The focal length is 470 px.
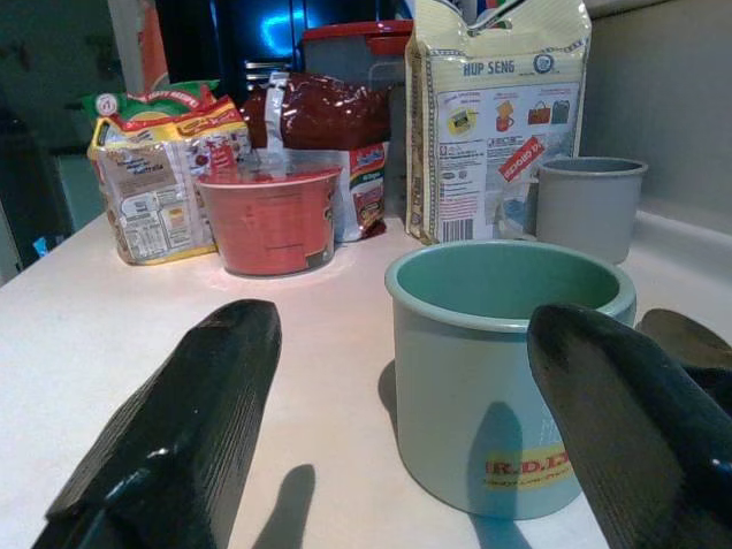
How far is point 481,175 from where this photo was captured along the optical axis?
0.427 metres

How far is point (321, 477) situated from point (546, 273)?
0.125m

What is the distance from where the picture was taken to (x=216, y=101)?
1.565 feet

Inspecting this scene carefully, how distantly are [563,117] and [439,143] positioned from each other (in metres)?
0.116

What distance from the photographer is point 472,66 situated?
386mm

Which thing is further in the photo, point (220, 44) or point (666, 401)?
point (220, 44)

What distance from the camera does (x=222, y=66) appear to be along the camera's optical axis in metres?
0.550

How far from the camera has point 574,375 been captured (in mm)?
84

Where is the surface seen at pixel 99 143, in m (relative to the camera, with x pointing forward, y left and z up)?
(0.416, 0.240, 0.119)

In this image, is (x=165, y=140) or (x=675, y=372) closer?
(x=675, y=372)

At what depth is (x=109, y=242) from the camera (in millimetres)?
544

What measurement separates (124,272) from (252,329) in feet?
1.359

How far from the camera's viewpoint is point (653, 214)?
402 mm

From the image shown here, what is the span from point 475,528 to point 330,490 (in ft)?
0.184

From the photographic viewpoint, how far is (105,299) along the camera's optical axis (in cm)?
38.1

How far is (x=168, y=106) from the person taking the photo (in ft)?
1.665

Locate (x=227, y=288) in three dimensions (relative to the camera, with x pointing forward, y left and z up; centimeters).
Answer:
(39.2, 11.7, -1.1)

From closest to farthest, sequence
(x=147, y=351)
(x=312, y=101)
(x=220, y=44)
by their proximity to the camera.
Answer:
(x=147, y=351)
(x=312, y=101)
(x=220, y=44)

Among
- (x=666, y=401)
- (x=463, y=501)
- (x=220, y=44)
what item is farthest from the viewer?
(x=220, y=44)

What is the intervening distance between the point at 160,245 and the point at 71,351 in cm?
17.6

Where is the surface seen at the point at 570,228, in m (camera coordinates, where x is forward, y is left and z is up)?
(0.388, -0.172, 0.039)

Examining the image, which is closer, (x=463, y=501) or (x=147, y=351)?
(x=463, y=501)

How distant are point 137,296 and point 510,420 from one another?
1.107 feet
